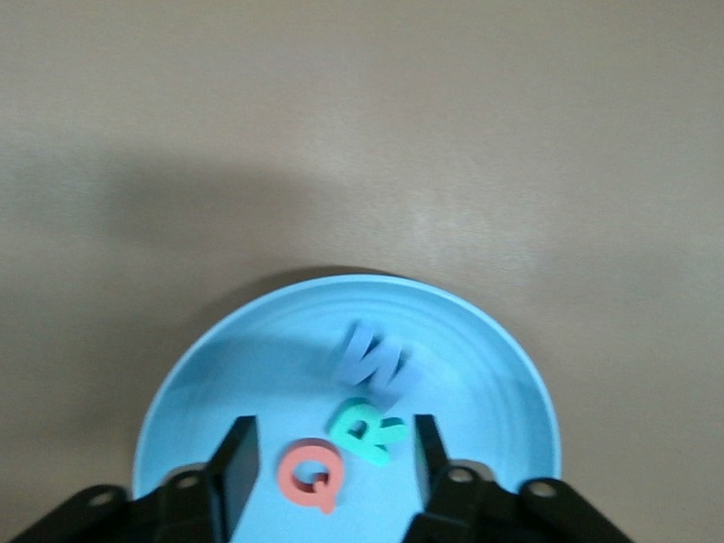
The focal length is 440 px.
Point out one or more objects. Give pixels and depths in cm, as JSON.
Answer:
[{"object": "sky-blue plate", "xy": [203, 390], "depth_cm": 19.9}]

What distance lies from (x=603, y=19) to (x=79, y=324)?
292 millimetres

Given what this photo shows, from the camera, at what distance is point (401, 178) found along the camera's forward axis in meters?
0.212

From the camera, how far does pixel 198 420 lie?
202 mm

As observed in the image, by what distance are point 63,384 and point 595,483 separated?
281 millimetres

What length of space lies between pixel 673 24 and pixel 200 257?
26.2 centimetres

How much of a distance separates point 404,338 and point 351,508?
0.093m

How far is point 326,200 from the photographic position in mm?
209

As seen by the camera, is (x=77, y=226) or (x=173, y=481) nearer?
(x=173, y=481)

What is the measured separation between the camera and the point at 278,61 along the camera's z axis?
199mm

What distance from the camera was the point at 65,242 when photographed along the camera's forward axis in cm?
19.7

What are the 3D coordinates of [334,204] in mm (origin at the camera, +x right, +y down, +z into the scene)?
(-14, -33, 209)

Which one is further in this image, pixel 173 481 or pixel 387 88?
pixel 387 88

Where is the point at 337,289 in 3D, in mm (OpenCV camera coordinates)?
(-12, 7, 195)

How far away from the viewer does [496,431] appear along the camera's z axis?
8.75 inches

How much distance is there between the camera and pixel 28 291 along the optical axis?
7.74 inches

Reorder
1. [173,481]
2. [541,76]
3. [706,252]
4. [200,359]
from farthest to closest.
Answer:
[706,252]
[541,76]
[200,359]
[173,481]

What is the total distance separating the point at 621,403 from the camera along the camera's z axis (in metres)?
0.240
